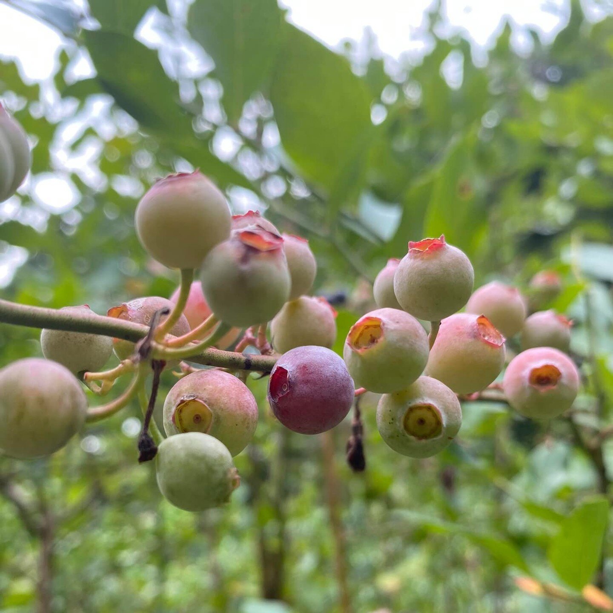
Pick the nearer of the yellow calyx center seen at <422, 421> and the green leaf seen at <318, 107>.
Answer:
yellow calyx center
Give the true size of the curved stalk seen at <179, 305> along its longest axis. Measure in centimeters. Round it. Just the number.
Answer:
1
Can you measure the curved stalk seen at <179, 305> to the unripe green blueberry seen at <182, 219>, in centimeters? Round it. Just the number.
Answer:
1
